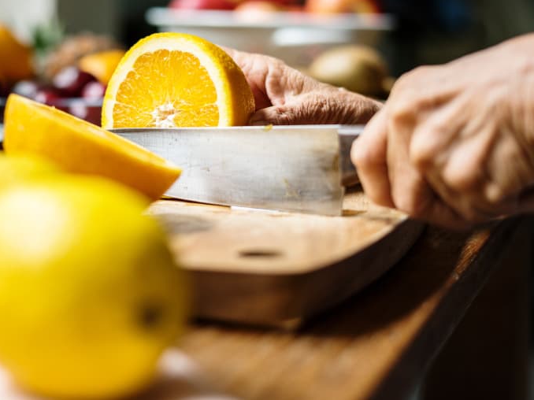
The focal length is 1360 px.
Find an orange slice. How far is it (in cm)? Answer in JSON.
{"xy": [83, 147], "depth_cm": 65.9}
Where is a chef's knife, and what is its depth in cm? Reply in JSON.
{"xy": [257, 165], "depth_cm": 69.4}
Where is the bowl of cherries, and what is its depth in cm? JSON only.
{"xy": [43, 91], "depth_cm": 98.2}
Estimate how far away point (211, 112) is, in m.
0.744
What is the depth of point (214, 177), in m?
0.714
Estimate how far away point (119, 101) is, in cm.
77.4
